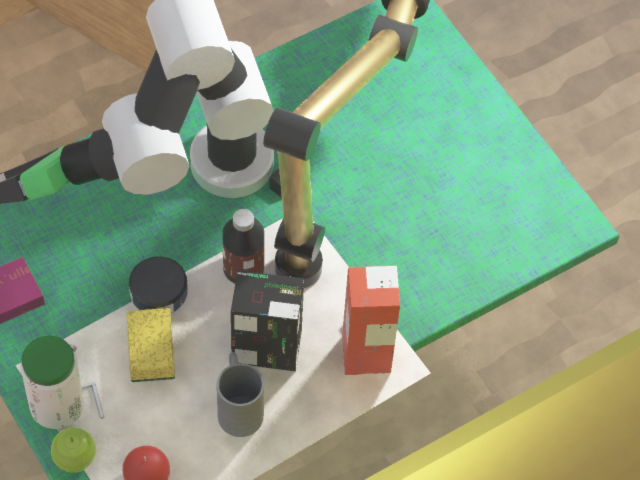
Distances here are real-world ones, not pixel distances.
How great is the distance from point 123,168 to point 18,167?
26.3 centimetres

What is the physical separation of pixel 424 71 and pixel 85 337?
0.70 m

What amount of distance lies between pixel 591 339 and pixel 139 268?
1.21 meters

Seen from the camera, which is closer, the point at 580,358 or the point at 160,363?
the point at 160,363

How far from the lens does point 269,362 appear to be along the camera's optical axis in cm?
273.5

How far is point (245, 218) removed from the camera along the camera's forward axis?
2.71 meters

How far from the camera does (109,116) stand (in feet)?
8.69

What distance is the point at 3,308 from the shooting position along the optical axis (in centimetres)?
275.8

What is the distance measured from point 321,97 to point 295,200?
159 millimetres

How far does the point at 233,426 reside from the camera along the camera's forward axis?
2.67m

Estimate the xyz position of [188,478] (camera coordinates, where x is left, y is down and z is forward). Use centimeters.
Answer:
(18.3, 33.2, 265.9)

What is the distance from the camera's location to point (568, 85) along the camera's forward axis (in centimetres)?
400.4

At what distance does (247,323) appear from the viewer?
8.670 feet

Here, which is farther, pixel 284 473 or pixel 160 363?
pixel 284 473

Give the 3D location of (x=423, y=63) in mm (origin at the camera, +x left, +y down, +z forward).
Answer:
(-165, -281, 3041)

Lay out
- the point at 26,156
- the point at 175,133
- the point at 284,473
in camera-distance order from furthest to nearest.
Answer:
the point at 26,156, the point at 284,473, the point at 175,133

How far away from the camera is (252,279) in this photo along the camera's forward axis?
2.65 meters
